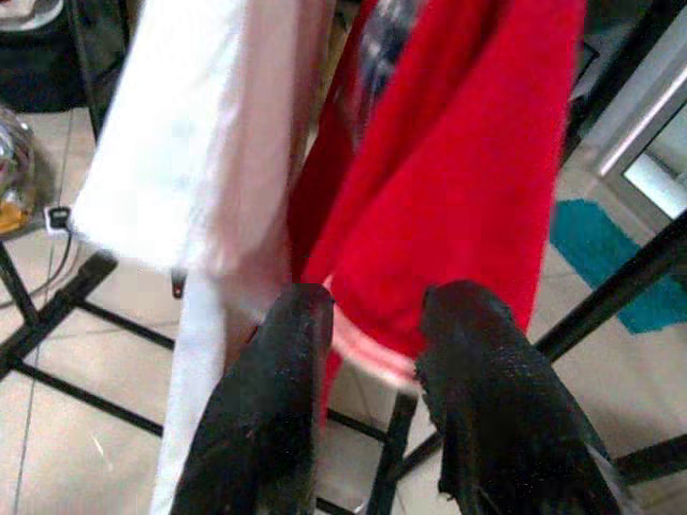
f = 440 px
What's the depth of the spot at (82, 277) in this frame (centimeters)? The spot at (82, 277) sits about 84.6 cm away.
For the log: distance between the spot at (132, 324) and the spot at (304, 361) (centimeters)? About 86.7 cm apart.
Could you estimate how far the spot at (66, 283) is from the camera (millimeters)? It's about 849 mm away.
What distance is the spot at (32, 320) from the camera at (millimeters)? It's roughly 743 mm from the lens.
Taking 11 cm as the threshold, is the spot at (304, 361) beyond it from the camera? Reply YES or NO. NO.
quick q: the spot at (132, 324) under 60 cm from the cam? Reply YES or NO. NO.
